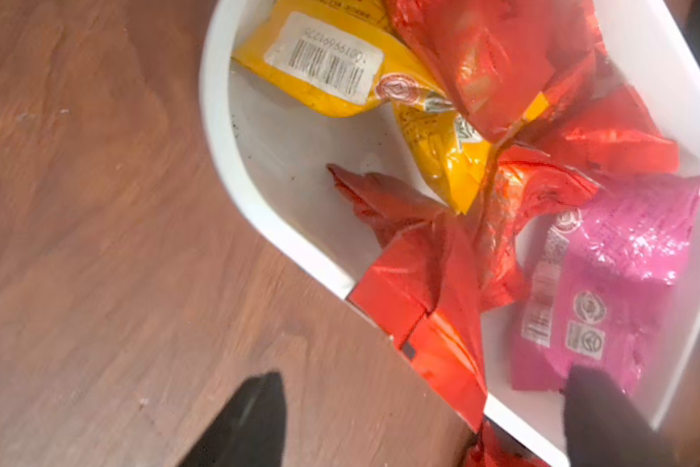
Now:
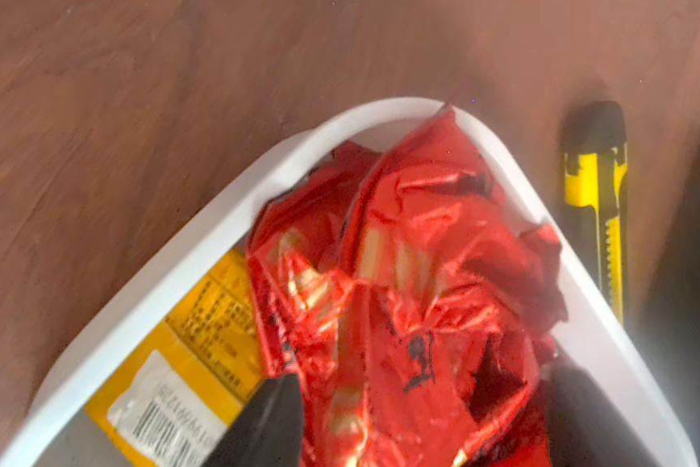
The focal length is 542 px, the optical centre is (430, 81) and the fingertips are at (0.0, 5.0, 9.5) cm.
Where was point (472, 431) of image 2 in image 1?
[552, 81]
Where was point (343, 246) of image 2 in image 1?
out of view
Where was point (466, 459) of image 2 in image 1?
[548, 109]
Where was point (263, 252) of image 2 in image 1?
out of view
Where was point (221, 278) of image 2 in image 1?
out of view
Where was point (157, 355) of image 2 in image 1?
[296, 13]
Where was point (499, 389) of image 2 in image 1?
[568, 57]
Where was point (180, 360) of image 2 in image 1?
[316, 11]
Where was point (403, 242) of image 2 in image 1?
out of view
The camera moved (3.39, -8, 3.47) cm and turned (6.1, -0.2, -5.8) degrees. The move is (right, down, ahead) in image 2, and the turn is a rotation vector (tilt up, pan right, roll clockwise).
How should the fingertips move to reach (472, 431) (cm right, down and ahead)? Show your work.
Same point in image 1: (552, 81)
Lens distortion: small
Without the rotation = (552, 81) rotated by (-6.1, 0.2, 5.8) degrees = (551, 151)
Parallax in y = 151 - 431 = -280 px
Pixels from centre = 151 - 81 = 70 px
Depth = (focal length * move down - pixels from centre * move ahead) / parallax = (542 * (-8) - 70 * 3.47) / (-280) = (-4336 - 242.9) / (-280) = -4578.9 / (-280) = 16.4 cm
Right of the camera ~ 1.3 cm
Down from the camera ~ 9.9 cm
Offset = (right, down, depth) - fingertips = (1.3, 9.9, 16.4) - (0.0, 5.0, 9.5) = (1.3, 4.9, 6.9) cm
Between the fingers? no
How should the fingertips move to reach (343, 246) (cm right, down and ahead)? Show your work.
Same point in image 1: out of view, so can't triangulate
Depth by eye ~ 12.9 cm
Right of the camera ~ -2.1 cm
Down from the camera ~ 3.7 cm
Offset = (right, down, depth) - fingertips = (-2.1, 3.7, 12.9) - (0.0, 5.0, 9.5) = (-2.1, -1.3, 3.4) cm
Between the fingers? no
